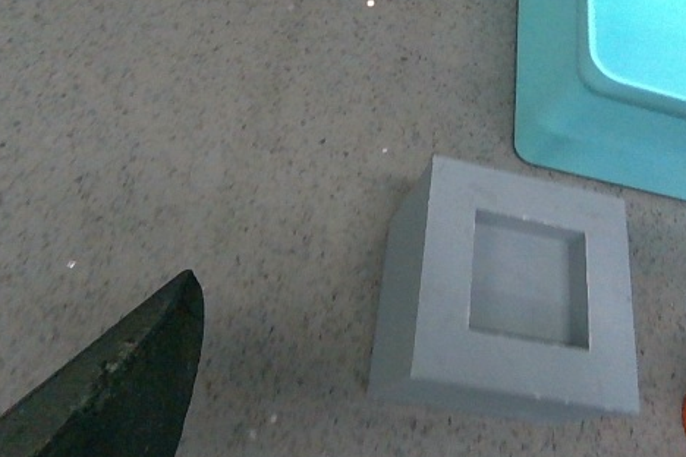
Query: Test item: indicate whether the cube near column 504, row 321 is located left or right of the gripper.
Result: right
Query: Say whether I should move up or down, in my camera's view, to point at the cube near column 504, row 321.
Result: down
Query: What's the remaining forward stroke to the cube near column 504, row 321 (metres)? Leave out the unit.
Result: 0.096
